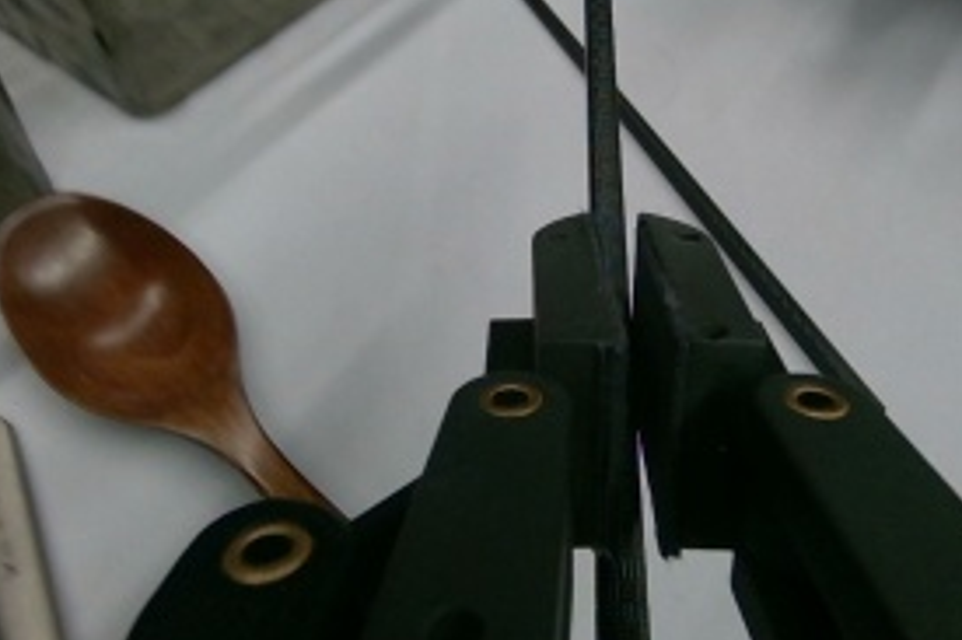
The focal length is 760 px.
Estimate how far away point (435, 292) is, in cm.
21.0
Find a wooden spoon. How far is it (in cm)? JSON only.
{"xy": [113, 306], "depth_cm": 17.5}
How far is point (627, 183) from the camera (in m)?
0.245
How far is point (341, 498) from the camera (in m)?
0.175
